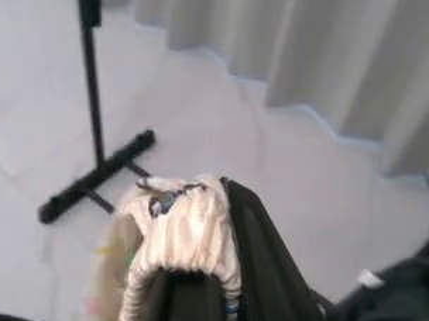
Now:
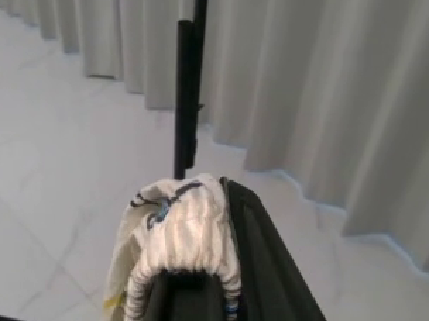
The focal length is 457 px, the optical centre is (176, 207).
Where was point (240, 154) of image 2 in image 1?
[162, 33]
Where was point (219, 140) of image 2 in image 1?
[140, 20]
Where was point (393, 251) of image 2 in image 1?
[312, 120]
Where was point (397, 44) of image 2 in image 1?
out of view
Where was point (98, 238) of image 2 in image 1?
[18, 124]
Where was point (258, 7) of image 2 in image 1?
out of view
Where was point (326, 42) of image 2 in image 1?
out of view
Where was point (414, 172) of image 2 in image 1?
[330, 36]
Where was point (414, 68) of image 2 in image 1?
out of view
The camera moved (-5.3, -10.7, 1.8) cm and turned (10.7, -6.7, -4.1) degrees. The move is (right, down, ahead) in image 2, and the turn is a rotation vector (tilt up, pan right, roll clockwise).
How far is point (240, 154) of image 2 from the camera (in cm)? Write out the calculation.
In image 1: (162, 33)
Lens distortion: small
With the camera's turn undone = (162, 33) rotated by (-10.7, 6.7, 4.1) degrees = (224, 126)
Disparity in y = 126 - 154 = -28 px
Pixels from centre = 126 - 207 = -81 px
Depth = (focal length × move down - pixels from centre × move ahead) / disparity = (457 × (-10.7) - (-81) × 1.8) / (-28) = (-4889.9 - (-145.8)) / (-28) = -4744.1 / (-28) = 169.4 cm
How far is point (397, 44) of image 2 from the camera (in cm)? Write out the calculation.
In image 1: out of view, so can't triangulate
Depth ≈ 112.8 cm
